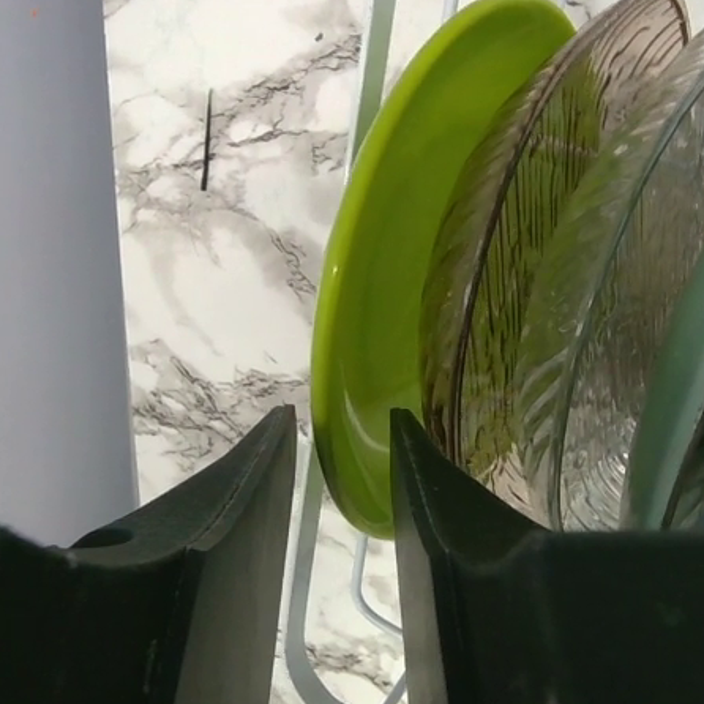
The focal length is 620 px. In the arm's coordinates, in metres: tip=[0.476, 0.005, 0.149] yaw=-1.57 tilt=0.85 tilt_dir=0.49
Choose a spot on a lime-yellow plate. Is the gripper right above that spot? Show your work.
Lime-yellow plate: pixel (502, 37)
Going straight down, the gripper lands at: (342, 421)
Gap right in the picture ≈ 0.028 m
Gap up in the picture ≈ 0.093 m
Picture right, in the arm's axes = (cos(yaw), sin(yaw)) = (cos(-1.57), sin(-1.57)) = (0.001, -1.000)
Picture up, in the arm's axes = (-sin(yaw), cos(yaw)) = (1.000, 0.001)
Move = gap right · picture right + gap up · picture up = 0.028 · (0.001, -1.000) + 0.093 · (1.000, 0.001) = (0.093, -0.028) m
Goal = tip + move = (0.476, 0.005) + (0.093, -0.028) = (0.569, -0.023) m
Length of the move = √(0.093² + (-0.028)²) = 0.097 m
Lined up (within 0.02 m)? 0.097 ≥ 0.02, so no
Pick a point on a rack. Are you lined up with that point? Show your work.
Rack: pixel (313, 692)
Going straight down, the gripper lands at: (342, 421)
Gap right in the picture ≈ -0.104 m
Gap up in the picture ≈ -0.209 m
Picture right, in the arm's axes = (cos(yaw), sin(yaw)) = (cos(-1.57), sin(-1.57)) = (0.001, -1.000)
Picture up, in the arm's axes = (-sin(yaw), cos(yaw)) = (1.000, 0.001)
Move = gap right · picture right + gap up · picture up = -0.104 · (0.001, -1.000) + (-0.209) · (1.000, 0.001) = (-0.209, 0.104) m
Goal = tip + move = (0.476, 0.005) + (-0.209, 0.104) = (0.267, 0.109) m
Length of the move = √((-0.209)² + 0.104²) = 0.233 m
Lined up (within 0.02 m)? 0.233 ≥ 0.02, so no
